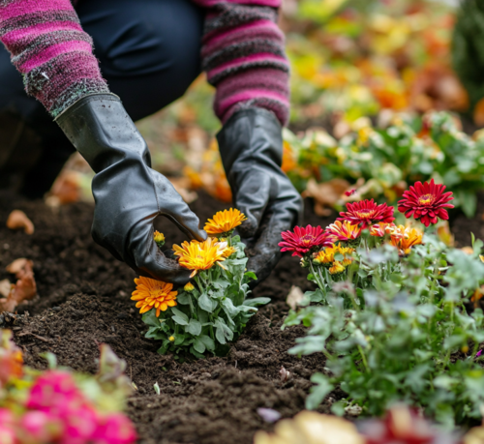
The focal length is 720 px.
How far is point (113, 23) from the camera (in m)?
1.200
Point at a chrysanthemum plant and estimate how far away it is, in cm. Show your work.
Position in the image: (203, 294)
Opposite edges: (166, 352), (242, 215)
Size in the image = √((242 − 166)² + (352 − 215)²) = 157 px
Physical size ≈ 19.4 cm
Distance = focal length × physical size ÷ size in the image = 720 × 19.4 ÷ 157 = 89.0 cm
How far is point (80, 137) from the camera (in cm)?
93.3
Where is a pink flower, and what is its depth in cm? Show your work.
Position in the image: (54, 394)
Opposite edges: (29, 394), (81, 394)
Size in the image = 81 − 29 = 52 px
Physical size ≈ 4.6 cm
Distance = focal length × physical size ÷ size in the image = 720 × 4.6 ÷ 52 = 63.7 cm
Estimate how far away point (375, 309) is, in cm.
71.9
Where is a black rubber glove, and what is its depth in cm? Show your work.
Position in the image: (126, 187)
Opposite edges: (85, 98), (170, 281)
Size in the image = √((170 − 85)² + (281 − 98)²) = 202 px
Physical size ≈ 25.7 cm
Distance = focal length × physical size ÷ size in the image = 720 × 25.7 ÷ 202 = 91.6 cm
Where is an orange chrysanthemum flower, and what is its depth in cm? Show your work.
Position in the image: (200, 254)
Opposite edges: (175, 254), (226, 249)
Size in the image = √((226 − 175)² + (254 − 249)²) = 51 px
Physical size ≈ 6.0 cm
Distance = focal length × physical size ÷ size in the image = 720 × 6.0 ÷ 51 = 84.7 cm
